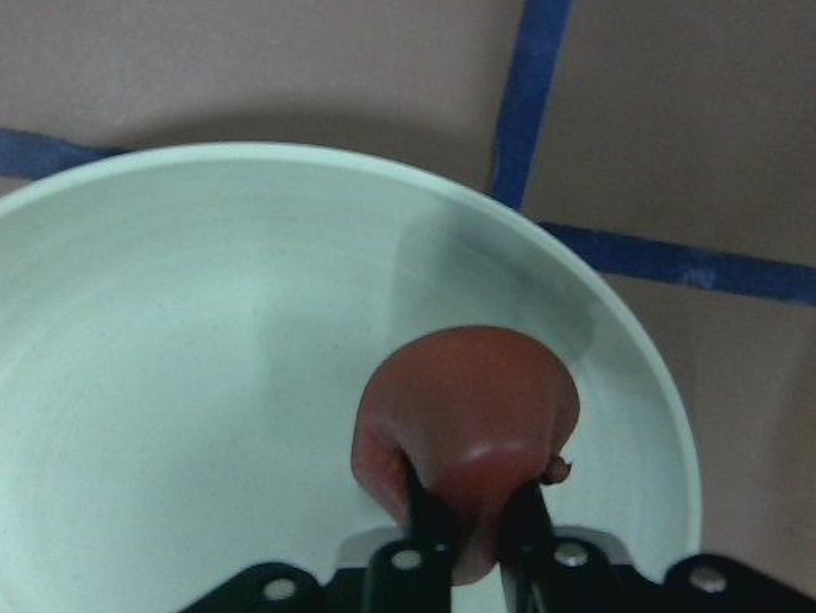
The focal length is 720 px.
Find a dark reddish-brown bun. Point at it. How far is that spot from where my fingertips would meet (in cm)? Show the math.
Where the fingertips would meet: at (466, 502), depth ≈ 16.0 cm
Dark reddish-brown bun: at (469, 404), depth ≈ 13.8 cm
Ahead = object depth − fingertip depth = 13.8 − 16.0 = -2.2 cm
Right of the fingertips ≈ -0.1 cm
Down from the fingertips ≈ -2.7 cm
Distance = √(ahead² + right² + down²) = √((-2.2)² + (-0.1)² + (-2.7)²) = 3.5 cm
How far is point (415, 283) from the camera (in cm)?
16.6
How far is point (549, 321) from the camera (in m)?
0.163
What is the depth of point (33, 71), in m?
0.149
